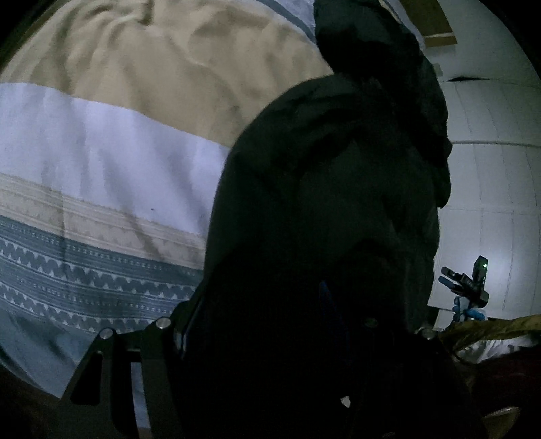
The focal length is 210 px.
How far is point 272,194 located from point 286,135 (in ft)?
0.151

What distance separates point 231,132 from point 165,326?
0.133m

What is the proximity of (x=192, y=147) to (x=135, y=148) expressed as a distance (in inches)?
1.56

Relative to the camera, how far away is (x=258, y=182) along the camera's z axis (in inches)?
5.32

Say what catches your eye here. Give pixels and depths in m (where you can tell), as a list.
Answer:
- white tiled wall (490, 189)
- green light (485, 265)
- striped bedspread (111, 141): 0.093 m
- big black puffer jacket (338, 189): 0.159 m

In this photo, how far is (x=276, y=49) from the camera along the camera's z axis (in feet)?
0.509

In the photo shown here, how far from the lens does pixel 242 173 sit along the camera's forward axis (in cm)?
13.1

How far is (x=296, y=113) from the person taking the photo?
0.144 meters

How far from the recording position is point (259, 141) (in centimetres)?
13.5

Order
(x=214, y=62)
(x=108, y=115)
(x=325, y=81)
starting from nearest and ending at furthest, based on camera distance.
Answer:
(x=108, y=115) → (x=214, y=62) → (x=325, y=81)

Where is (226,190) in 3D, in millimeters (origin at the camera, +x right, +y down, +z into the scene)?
(-26, -24, 128)

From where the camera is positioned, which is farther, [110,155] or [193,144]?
[193,144]

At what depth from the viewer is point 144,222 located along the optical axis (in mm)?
113

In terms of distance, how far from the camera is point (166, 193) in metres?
0.120

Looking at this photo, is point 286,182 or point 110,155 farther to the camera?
point 286,182

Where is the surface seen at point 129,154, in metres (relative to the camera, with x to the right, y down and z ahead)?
(-0.086, -0.045, 0.102)

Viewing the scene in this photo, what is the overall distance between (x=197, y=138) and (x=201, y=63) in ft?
0.221

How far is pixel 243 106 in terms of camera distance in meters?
0.145
